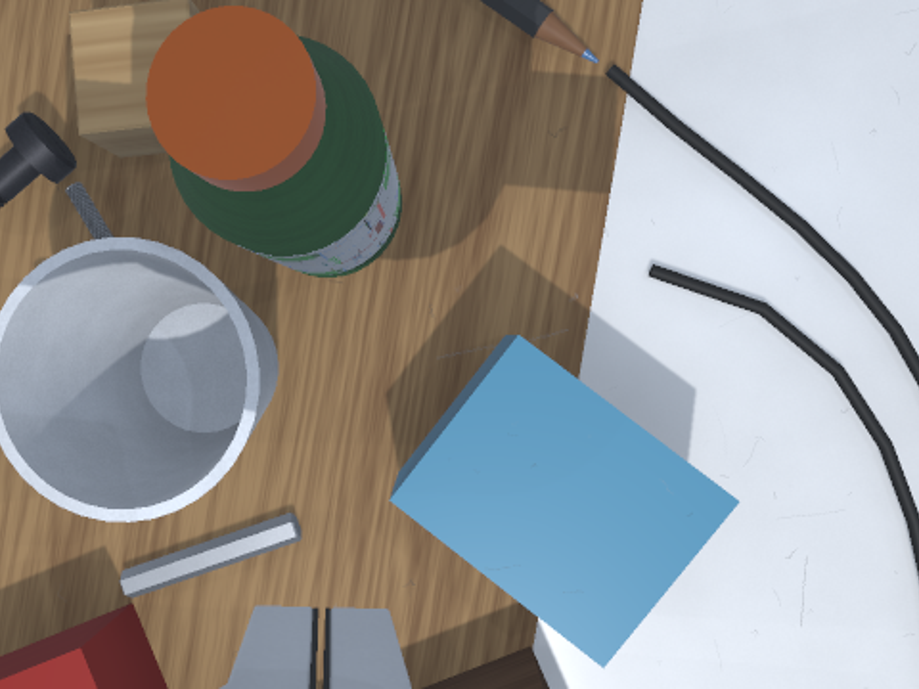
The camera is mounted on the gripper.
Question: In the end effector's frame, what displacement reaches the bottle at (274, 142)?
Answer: 8 mm left, 66 mm up, 47 mm forward

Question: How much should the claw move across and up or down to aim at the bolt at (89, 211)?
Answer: 77 mm left, 32 mm up

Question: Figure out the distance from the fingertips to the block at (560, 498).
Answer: 117 mm

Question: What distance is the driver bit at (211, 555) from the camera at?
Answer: 285 mm

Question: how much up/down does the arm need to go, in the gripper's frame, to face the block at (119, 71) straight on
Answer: 75 mm up

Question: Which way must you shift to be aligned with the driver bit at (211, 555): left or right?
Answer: left

